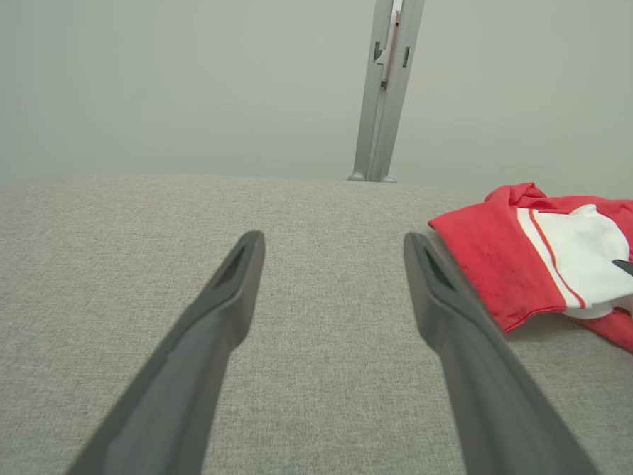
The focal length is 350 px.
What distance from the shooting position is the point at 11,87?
24.23 inches

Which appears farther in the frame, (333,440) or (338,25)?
(338,25)

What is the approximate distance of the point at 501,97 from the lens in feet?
2.206

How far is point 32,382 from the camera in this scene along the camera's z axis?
0.632 feet

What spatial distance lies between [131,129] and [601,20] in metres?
0.918

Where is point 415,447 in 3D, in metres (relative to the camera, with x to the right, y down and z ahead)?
(0.051, 0.108, 0.181)

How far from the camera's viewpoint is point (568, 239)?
0.264m

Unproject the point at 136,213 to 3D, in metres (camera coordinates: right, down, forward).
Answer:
(-0.173, -0.023, 0.334)

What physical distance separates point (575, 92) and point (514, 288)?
677 millimetres

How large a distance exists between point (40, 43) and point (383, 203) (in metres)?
0.658

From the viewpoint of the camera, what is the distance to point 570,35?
61.3 centimetres

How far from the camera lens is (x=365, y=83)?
2.158 ft

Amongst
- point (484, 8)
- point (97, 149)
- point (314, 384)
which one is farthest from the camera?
point (97, 149)

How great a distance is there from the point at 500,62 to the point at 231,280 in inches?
29.41

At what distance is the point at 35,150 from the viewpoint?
27.00 inches

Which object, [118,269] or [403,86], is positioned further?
[403,86]

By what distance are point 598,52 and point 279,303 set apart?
79.9 cm

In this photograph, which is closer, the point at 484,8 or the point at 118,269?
the point at 118,269

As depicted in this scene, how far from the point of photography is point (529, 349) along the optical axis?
231mm

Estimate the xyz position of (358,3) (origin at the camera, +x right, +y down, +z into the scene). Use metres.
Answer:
(0.072, -0.406, 0.580)

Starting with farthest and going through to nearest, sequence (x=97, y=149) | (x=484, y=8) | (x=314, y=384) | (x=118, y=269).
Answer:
(x=97, y=149) > (x=484, y=8) > (x=118, y=269) > (x=314, y=384)

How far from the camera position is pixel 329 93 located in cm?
66.4

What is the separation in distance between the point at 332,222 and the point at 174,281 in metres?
0.152
